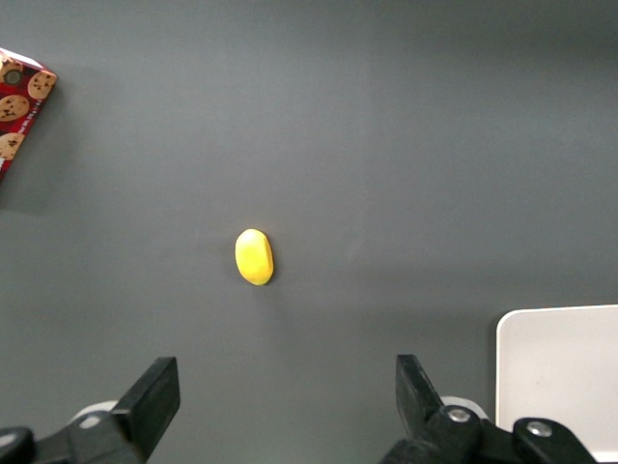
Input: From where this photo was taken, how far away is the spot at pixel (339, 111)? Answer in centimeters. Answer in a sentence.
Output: In this image, the depth of the spot at pixel (339, 111) is roughly 54.1 centimeters.
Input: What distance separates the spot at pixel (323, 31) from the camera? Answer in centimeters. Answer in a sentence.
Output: Relative to the camera, the spot at pixel (323, 31) sits at a depth of 52.4 centimeters.
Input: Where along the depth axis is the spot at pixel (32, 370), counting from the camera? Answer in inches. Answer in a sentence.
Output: The spot at pixel (32, 370) is at a depth of 24.8 inches.
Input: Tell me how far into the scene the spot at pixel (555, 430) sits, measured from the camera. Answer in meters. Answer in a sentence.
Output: Relative to the camera, the spot at pixel (555, 430) sits at a depth of 0.092 meters.
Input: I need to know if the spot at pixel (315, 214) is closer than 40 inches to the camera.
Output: Yes
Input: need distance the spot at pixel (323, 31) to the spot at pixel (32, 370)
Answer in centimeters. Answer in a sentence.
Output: Taking depth into account, the spot at pixel (323, 31) and the spot at pixel (32, 370) are 71.6 centimeters apart.
